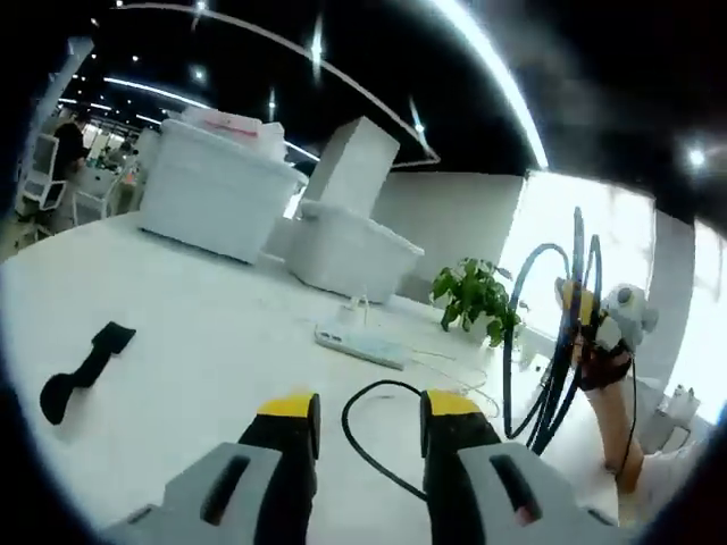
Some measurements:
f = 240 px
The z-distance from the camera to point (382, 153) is 10 ft.
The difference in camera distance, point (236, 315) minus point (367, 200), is -9 ft.
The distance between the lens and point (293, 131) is 13 ft.
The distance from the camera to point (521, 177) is 8 ft.
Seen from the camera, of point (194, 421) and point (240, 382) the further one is point (240, 382).
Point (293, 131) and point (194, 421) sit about 17 ft from each other.
